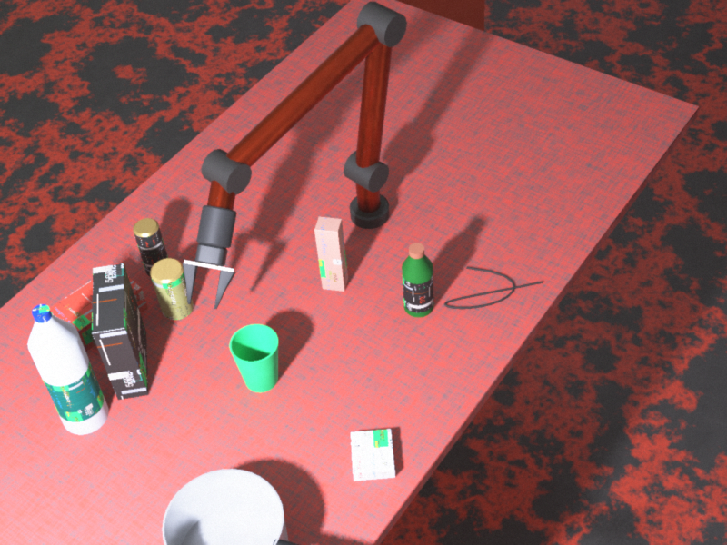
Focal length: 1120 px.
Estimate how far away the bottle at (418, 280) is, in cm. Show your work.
Physical size ≈ 5.8 cm
Edge pixels: (403, 280), (433, 280)
Size in pixels = 433 − 403 = 30 px
Distance = focal length × physical size ÷ size in pixels = 1120 × 5.8 ÷ 30 = 216.5 cm
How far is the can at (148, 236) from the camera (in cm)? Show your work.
Physical size ≈ 9.6 cm
Edge pixels: (143, 218), (156, 262)
Size in pixels = √((156 − 143)² + (262 − 218)²) = 46 px
Distance = focal length × physical size ÷ size in pixels = 1120 × 9.6 ÷ 46 = 233.7 cm
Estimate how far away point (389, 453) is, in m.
2.009
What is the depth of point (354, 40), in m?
2.116
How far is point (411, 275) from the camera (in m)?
2.162
